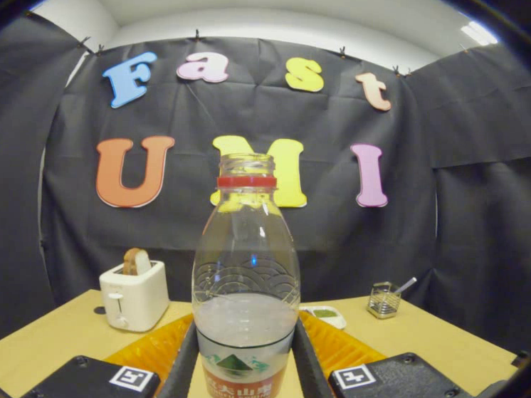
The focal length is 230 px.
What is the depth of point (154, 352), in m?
0.092
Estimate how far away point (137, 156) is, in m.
0.758
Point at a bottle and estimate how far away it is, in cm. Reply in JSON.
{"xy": [247, 265], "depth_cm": 10.1}
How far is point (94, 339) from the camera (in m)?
0.400
